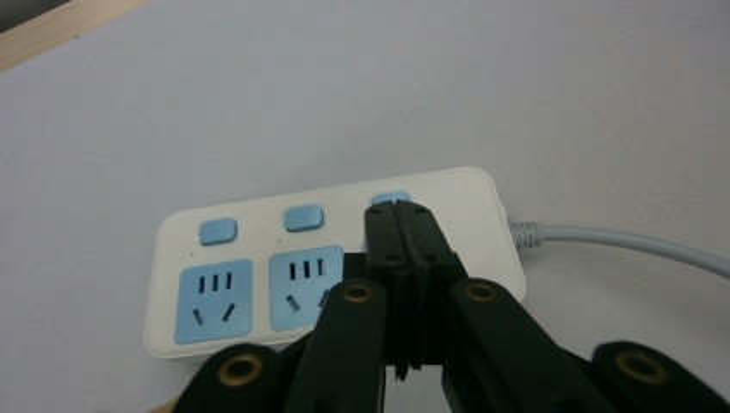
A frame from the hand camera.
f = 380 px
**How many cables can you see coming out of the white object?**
Just one cable.

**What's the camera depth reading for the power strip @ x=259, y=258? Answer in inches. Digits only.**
6.8

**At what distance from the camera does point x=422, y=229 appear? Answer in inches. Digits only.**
3.7

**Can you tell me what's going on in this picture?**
A black robotic gripper is positioned over a white power strip with blue sockets and switches, lying on a pale surface.

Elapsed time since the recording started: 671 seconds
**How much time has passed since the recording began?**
671 seconds have passed since the recording started.

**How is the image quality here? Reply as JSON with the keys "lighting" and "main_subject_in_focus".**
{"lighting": "dim and even", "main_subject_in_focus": true}

